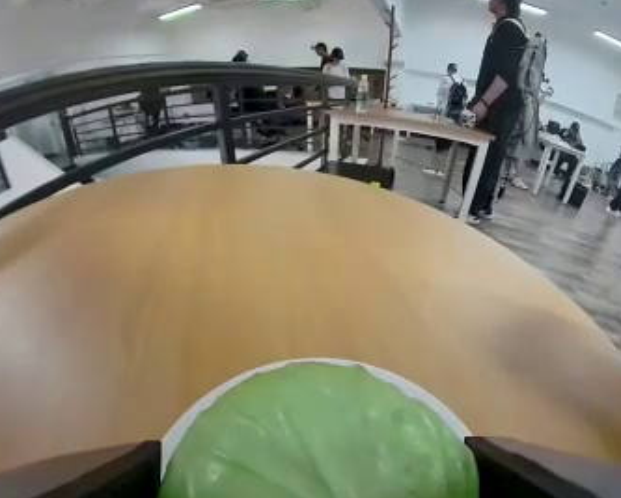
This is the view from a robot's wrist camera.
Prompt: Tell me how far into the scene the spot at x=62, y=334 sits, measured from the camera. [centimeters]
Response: 15.1

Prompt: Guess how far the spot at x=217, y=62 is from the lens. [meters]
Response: 1.009

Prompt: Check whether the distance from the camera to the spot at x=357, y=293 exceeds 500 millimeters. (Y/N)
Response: N.

